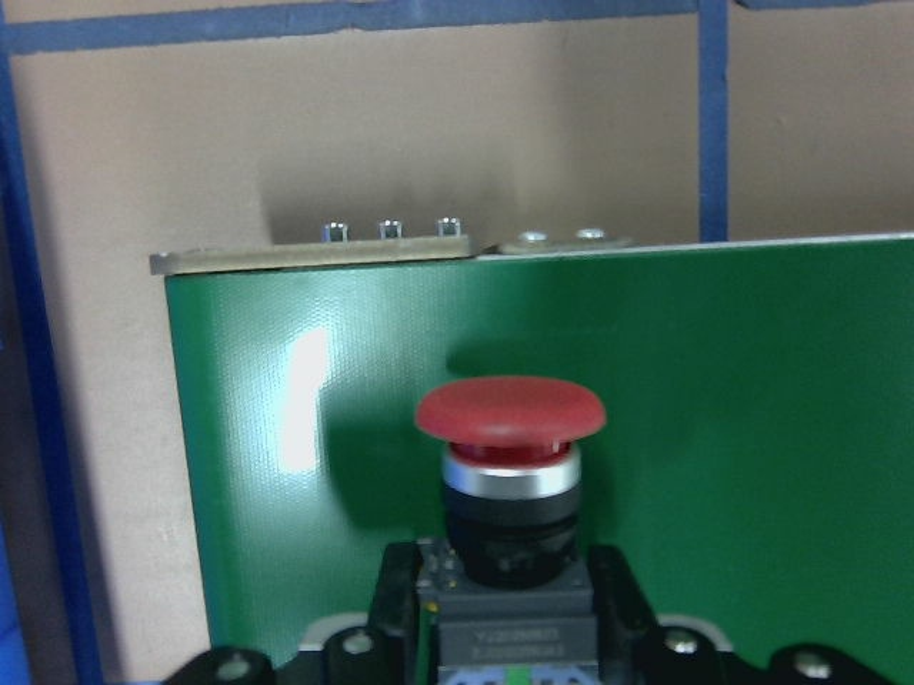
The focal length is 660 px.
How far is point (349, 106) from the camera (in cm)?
22.4
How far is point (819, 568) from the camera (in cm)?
17.8
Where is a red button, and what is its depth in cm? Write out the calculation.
Pixel: (490, 410)
Endpoints: (417, 411), (603, 411)
Size in pixels = 603 − 417 = 186 px
Physical size ≈ 4.1 cm
Distance = focal length × physical size ÷ size in pixels = 660 × 4.1 ÷ 186 = 14.5 cm
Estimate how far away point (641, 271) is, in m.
0.165
